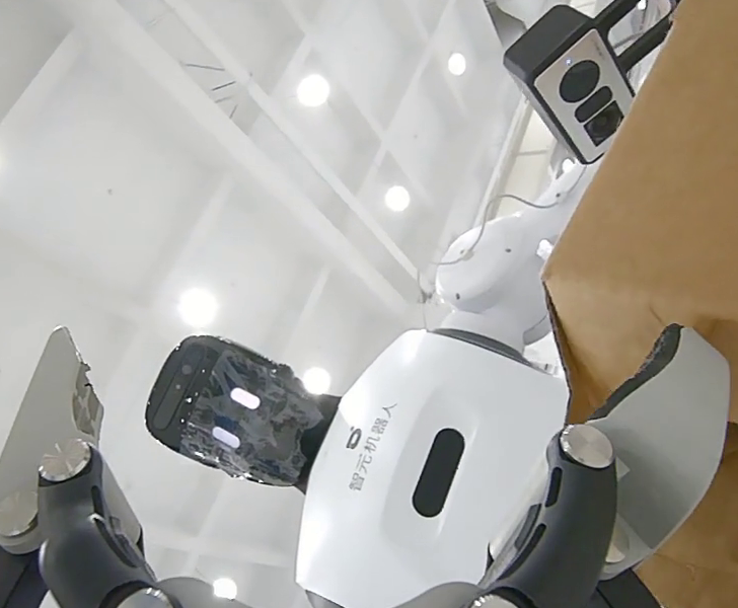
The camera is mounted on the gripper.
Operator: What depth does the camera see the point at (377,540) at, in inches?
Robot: About 14.7 in.
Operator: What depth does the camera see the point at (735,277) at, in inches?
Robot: About 3.8 in.
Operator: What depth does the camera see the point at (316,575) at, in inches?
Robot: About 16.0 in.
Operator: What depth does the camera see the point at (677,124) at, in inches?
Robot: About 4.6 in.
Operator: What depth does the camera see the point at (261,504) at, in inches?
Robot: About 159.7 in.
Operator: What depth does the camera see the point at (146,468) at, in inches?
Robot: About 140.1 in.
